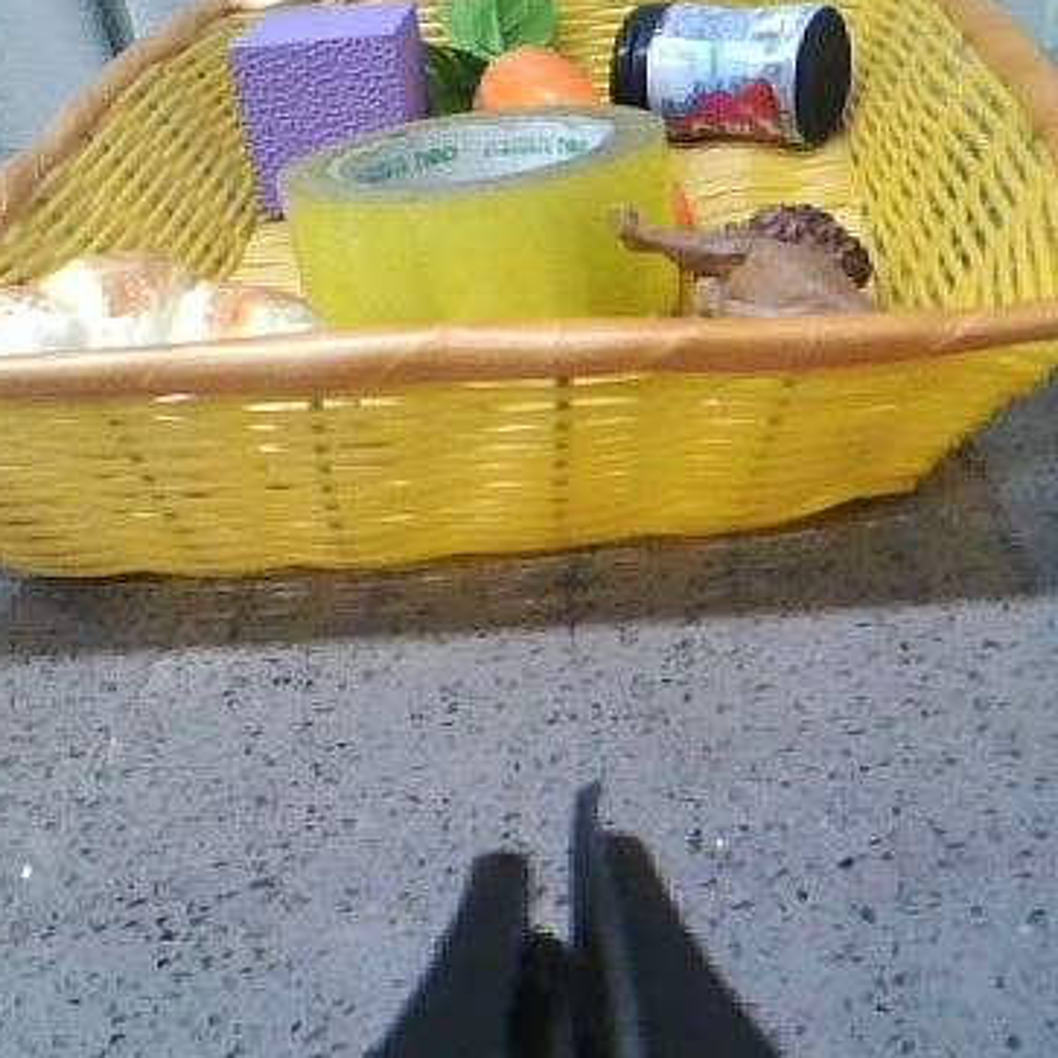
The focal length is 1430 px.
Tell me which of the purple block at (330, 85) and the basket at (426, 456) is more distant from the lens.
the purple block
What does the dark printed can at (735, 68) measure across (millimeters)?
45 mm
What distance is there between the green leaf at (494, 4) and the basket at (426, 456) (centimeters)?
34 cm
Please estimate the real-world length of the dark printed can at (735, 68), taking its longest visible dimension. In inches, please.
3 in
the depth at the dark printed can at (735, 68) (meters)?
0.52 m
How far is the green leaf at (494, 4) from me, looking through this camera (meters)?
0.56 m
